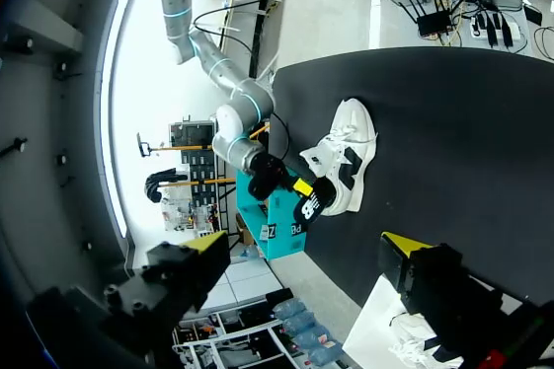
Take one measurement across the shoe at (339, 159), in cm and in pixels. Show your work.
True span ~ 15.5 cm
Opposite edges: (311, 170), (375, 147)
Span in the image = sqrt((375 - 311)**2 + (170 - 147)**2) = 68 px
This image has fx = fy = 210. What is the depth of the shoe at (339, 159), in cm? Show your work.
Distance from the camera = focal length * true span / span in the image = 210 * 15.5 / 68 = 47.9 cm
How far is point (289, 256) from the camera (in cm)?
260.9
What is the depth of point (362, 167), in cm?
47.3
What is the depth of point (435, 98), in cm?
32.0
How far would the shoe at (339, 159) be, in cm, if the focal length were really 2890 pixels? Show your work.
Distance from the camera = focal length * true span / span in the image = 2890 * 15.5 / 68 = 658.8 cm
